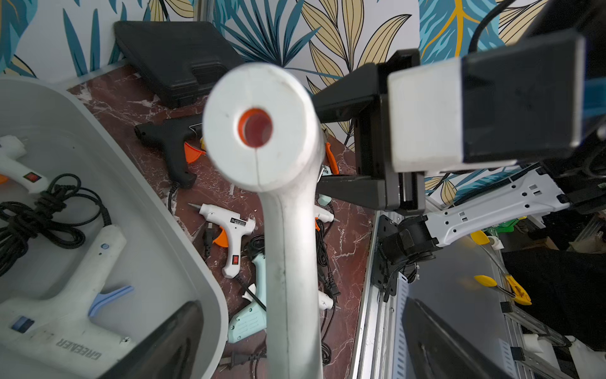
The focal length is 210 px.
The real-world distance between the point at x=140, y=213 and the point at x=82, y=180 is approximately 4 in.
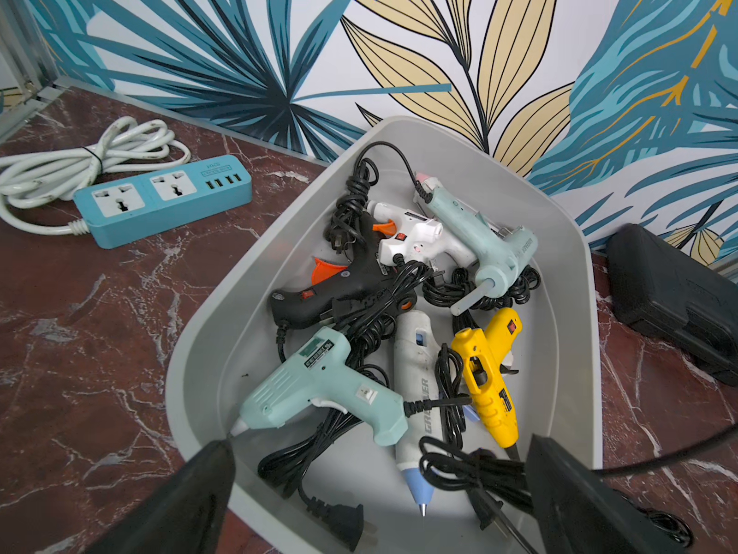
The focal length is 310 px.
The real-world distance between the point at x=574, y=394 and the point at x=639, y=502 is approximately 7 in.
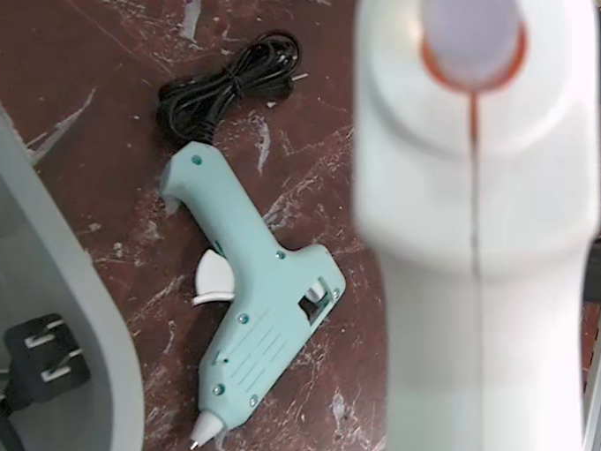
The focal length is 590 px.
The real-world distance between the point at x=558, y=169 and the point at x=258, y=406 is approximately 11 in.
